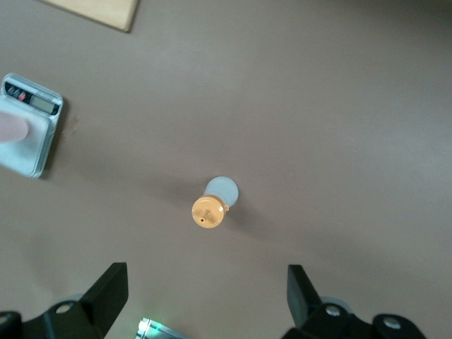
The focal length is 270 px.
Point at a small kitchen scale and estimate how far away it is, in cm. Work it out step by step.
Pixel: (29, 104)
Edges: (9, 168), (35, 83)
Size in pixels = √((35 - 9)² + (168 - 83)²) = 89 px
Real size ≈ 20.0 cm
Distance from the camera = focal length × real size / size in pixels = 270 × 20.0 / 89 = 60.7 cm
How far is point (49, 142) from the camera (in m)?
0.611
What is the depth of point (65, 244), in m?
0.667
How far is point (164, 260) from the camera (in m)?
0.638
